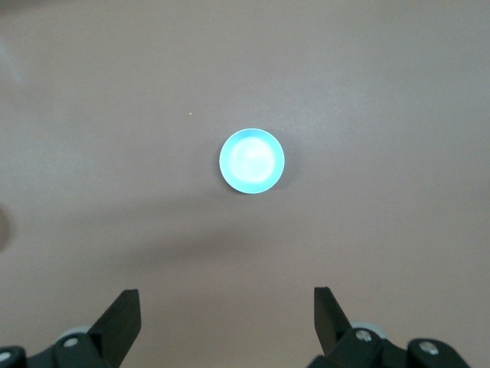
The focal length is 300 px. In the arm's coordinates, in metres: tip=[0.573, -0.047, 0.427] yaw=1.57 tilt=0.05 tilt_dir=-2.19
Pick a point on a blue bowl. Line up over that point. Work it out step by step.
Blue bowl: at (253, 155)
Spot straight below the gripper: (248, 196)
Error right in the picture ≈ 0.011 m
Error up in the picture ≈ 0.082 m
Picture right, in the arm's axes = (cos(yaw), sin(yaw)) = (cos(1.57), sin(1.57)) = (0.001, 1.000)
Picture up, in the arm's axes = (-sin(yaw), cos(yaw)) = (-1.000, 0.001)
Move = error right × picture right + error up × picture up = 0.011 × (0.001, 1.000) + 0.082 × (-1.000, 0.001) = (-0.082, 0.011) m
New position = tip + move = (0.573, -0.047) + (-0.082, 0.011) = (0.491, -0.036) m
Distance to move = √((-0.082)² + 0.011²) = 0.083 m
Lined up to begin with (within 0.02 m)? 0.083 ≥ 0.02, so no
